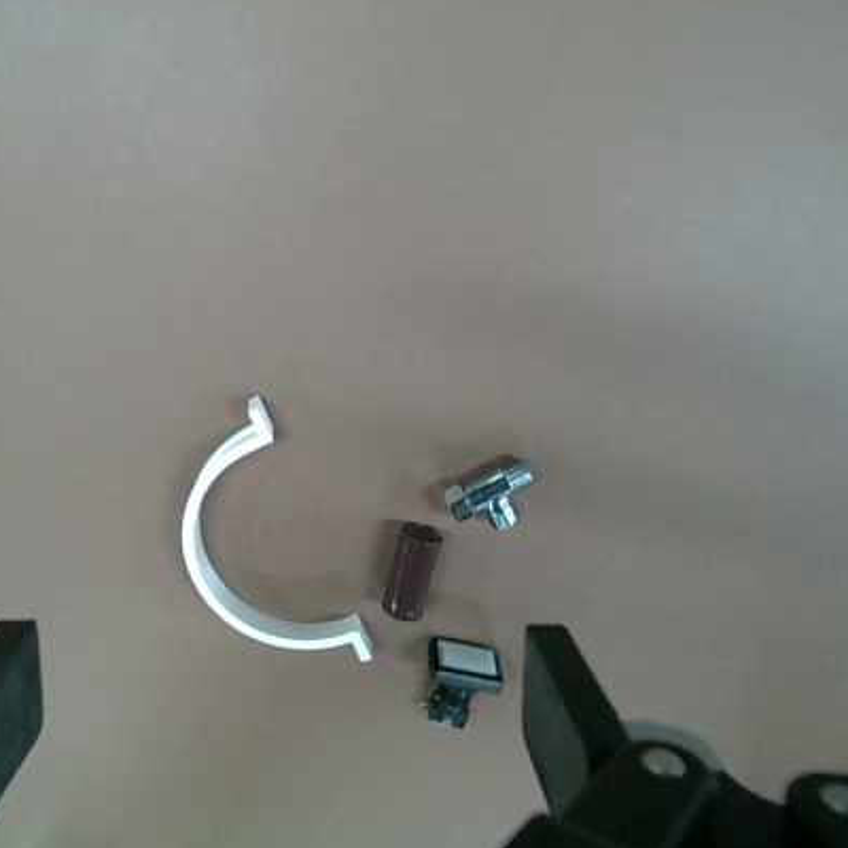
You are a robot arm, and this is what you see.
[INFO] claw tip to the white curved clip at <287, 634> distance: 42.9cm
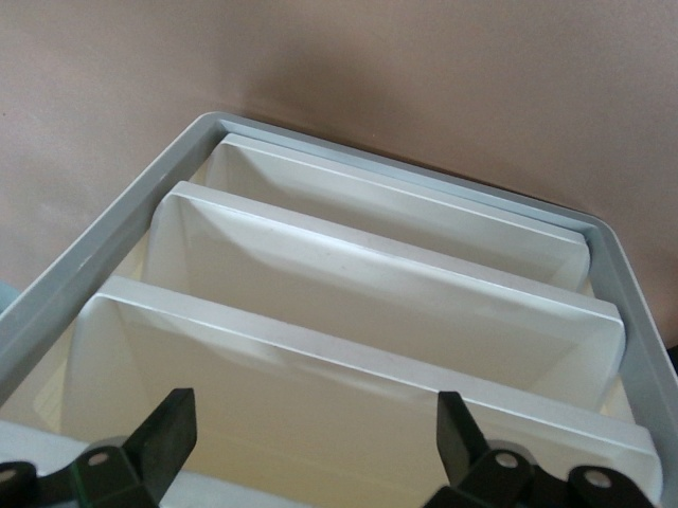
[INFO] claw tip to the white tray at <257, 169> distance: 17.2cm
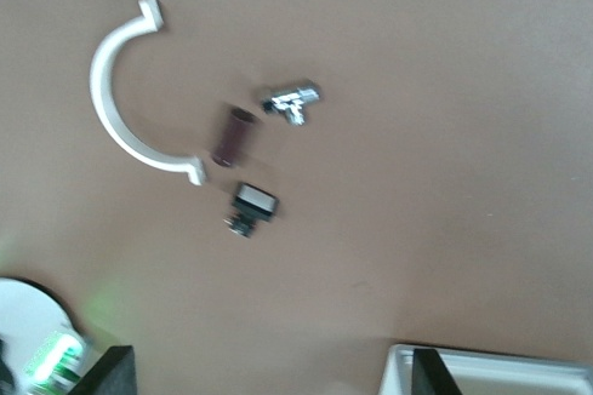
[INFO] claw tip to the white curved clip at <149, 22> distance: 40.1cm
